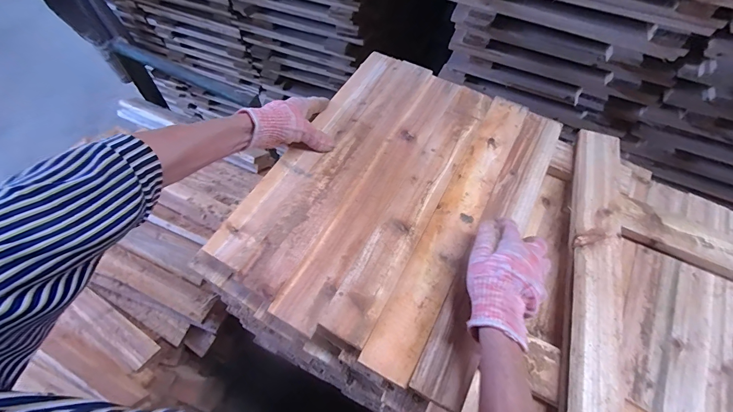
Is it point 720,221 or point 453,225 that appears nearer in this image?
point 453,225

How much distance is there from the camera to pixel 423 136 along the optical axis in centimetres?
57.9

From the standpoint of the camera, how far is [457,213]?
0.509 metres

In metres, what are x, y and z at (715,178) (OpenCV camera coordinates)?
(0.911, -0.072, 0.920)

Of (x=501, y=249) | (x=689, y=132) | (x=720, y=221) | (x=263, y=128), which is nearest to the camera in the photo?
(x=501, y=249)

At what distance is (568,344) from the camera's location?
1.424 feet

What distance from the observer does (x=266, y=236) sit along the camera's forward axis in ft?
1.569

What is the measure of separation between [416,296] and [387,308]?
0.041m

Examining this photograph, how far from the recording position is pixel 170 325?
0.833 meters

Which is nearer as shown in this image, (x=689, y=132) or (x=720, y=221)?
(x=720, y=221)

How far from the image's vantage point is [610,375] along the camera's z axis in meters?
0.410

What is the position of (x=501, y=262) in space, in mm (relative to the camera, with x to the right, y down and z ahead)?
(151, 64, 395)

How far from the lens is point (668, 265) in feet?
1.719

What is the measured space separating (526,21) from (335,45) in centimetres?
73.7

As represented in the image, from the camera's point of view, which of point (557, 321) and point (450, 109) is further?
point (450, 109)

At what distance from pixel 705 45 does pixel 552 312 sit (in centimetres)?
66.9

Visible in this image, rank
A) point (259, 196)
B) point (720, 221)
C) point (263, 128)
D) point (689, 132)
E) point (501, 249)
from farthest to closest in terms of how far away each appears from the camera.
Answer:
point (689, 132), point (720, 221), point (259, 196), point (263, 128), point (501, 249)

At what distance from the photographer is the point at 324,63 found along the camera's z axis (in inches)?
56.26

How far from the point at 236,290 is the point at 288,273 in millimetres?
86

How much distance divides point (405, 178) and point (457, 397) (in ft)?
0.964

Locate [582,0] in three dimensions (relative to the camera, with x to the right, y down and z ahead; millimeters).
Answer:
(450, -428, 734)

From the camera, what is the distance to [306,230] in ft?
1.587

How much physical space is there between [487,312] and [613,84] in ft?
2.468
